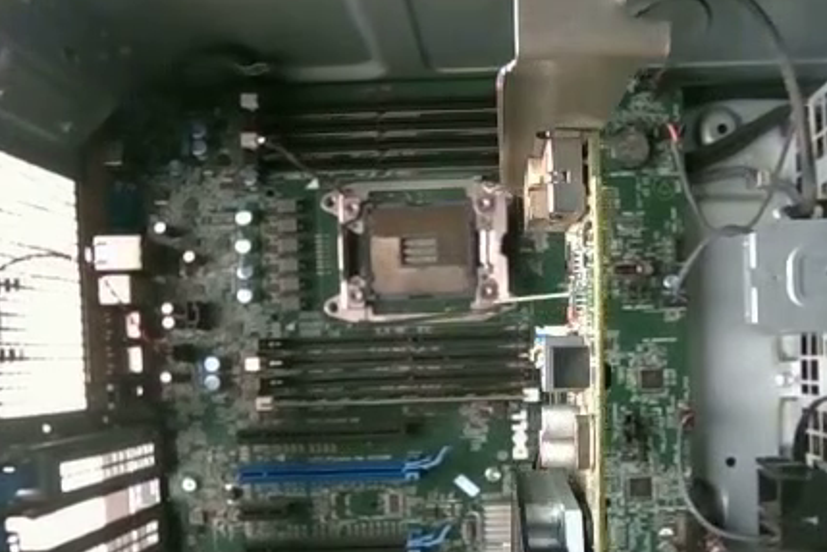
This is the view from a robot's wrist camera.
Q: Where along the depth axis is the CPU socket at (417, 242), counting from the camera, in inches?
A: Around 16.0 in.
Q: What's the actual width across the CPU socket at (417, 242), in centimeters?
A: Around 8.6 cm across.
